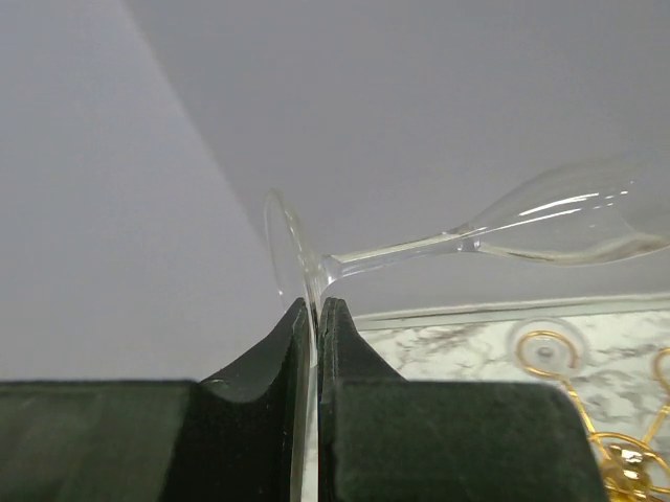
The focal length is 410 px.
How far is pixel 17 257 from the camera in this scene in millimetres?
314

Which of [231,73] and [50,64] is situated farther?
[231,73]

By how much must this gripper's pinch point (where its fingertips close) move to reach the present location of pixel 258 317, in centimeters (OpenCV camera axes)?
(-12.4, 8.0, 51.8)

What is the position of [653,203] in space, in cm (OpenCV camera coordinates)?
(46.1, -7.8, 59.4)

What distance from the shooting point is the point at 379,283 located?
0.784m

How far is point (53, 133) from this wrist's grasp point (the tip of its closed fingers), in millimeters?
345

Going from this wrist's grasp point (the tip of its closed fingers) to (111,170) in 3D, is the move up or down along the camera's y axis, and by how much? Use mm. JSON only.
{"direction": "up", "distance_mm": 105}

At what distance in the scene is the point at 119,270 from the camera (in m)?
0.401

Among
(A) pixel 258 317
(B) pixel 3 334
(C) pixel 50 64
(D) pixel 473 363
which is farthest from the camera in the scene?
(D) pixel 473 363

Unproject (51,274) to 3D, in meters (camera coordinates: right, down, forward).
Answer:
(-0.238, 0.015, 0.337)

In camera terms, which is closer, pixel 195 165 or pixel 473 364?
pixel 195 165

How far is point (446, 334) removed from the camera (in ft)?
2.512

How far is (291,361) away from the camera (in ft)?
0.293

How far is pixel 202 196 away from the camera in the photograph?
56.2 cm

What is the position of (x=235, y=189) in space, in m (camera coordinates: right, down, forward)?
(-0.164, -0.106, 0.649)

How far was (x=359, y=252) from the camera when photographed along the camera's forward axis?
0.722 meters

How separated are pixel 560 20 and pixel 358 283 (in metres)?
0.509

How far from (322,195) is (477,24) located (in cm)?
30.8

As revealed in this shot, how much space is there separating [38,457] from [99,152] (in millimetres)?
443

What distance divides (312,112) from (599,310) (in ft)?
1.960

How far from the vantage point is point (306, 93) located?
1.729 ft

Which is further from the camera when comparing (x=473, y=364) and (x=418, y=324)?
(x=418, y=324)

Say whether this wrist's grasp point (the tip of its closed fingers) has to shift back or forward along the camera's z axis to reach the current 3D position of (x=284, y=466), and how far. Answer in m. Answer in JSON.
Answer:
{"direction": "back", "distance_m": 0.087}

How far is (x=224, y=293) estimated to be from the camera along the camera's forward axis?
0.581 meters

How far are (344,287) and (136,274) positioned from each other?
43.9 centimetres

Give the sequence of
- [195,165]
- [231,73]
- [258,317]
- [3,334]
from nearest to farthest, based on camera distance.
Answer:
[3,334] → [231,73] → [195,165] → [258,317]
